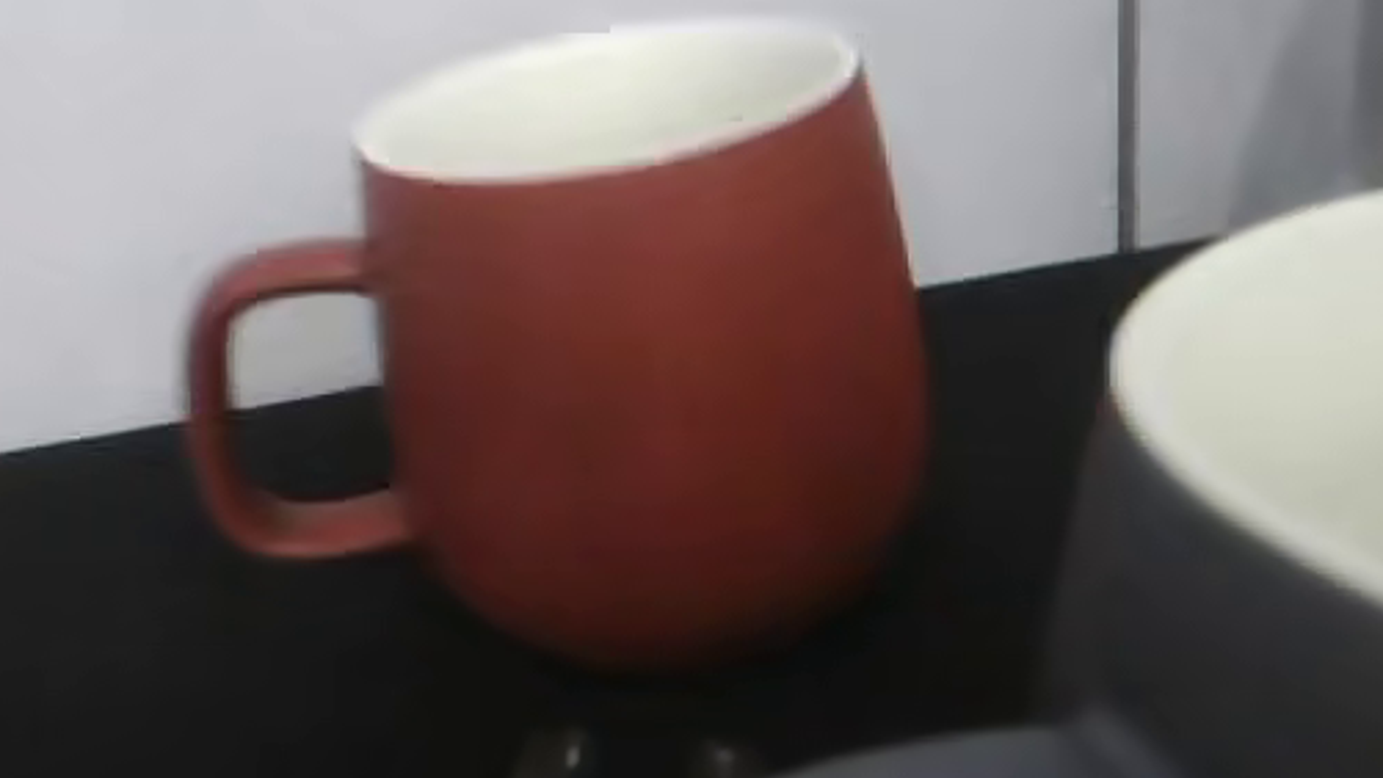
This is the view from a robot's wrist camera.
Q: What's the distance to the maroon mug from the camera position? Measure in m. Just the number.
A: 0.178
Q: How broad is the maroon mug? Measure in m. Just the number.
A: 0.116
